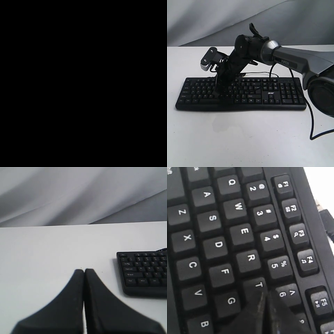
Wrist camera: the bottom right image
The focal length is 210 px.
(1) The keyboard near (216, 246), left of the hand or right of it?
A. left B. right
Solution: A
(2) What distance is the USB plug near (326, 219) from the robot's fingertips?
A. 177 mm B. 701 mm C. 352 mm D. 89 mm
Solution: D
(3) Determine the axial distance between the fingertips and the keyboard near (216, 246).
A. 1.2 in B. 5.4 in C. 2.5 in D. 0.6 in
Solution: A
